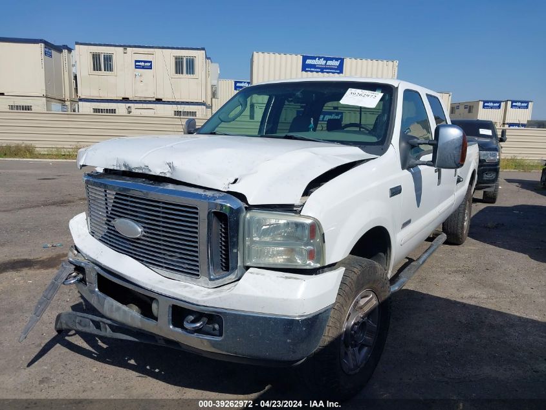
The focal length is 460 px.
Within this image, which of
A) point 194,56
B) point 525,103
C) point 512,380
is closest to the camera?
point 512,380

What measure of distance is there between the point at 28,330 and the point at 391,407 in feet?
7.32

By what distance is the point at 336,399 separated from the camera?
2.62 metres

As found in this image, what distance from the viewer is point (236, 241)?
7.22 feet

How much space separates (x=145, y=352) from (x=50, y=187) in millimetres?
8520

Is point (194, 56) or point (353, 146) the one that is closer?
point (353, 146)

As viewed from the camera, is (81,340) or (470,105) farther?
(470,105)

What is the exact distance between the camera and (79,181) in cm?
1179

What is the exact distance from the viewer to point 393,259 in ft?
11.0

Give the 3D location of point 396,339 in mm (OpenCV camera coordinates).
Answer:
(980, 1059, 3604)

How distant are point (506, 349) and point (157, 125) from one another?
16.9 meters

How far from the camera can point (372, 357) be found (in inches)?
114

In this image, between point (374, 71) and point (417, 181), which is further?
point (374, 71)

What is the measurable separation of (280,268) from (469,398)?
5.27 ft

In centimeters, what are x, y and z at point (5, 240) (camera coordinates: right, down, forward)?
(-353, 47, 601)

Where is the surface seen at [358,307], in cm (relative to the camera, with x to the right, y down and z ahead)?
(51, 60, 269)

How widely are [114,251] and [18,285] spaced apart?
95.0 inches

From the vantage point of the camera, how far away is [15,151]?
17.5 m

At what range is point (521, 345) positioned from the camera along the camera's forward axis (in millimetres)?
3531

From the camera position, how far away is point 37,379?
116 inches

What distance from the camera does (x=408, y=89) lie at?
3973 millimetres

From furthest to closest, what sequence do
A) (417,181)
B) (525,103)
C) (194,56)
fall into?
(525,103) > (194,56) > (417,181)

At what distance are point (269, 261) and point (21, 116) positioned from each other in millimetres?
19062
